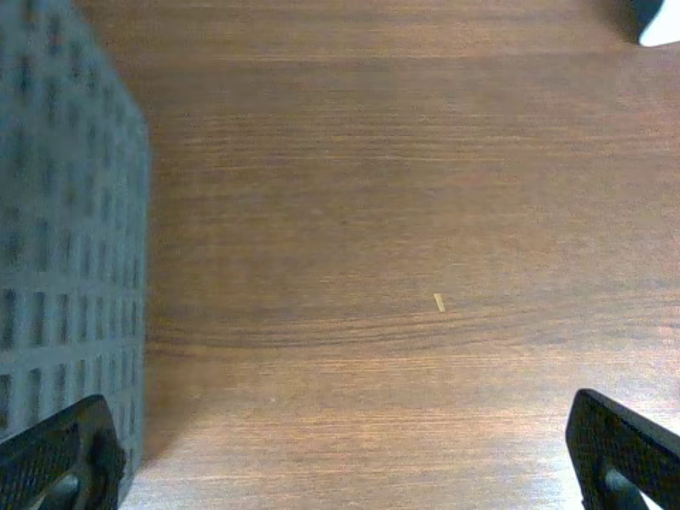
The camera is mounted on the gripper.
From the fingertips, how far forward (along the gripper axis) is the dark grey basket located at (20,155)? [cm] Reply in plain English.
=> The fingertips would come level with the dark grey basket located at (20,155) after a forward move of 14.1 centimeters.
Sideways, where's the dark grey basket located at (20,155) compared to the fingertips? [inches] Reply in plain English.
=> Lining my fingers up with the dark grey basket located at (20,155) takes a sideways move of 6.0 inches left.
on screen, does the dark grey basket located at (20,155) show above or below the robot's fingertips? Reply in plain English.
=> In the camera image, the dark grey basket located at (20,155) is above the robot's fingertips.
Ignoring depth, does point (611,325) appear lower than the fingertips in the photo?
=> No.
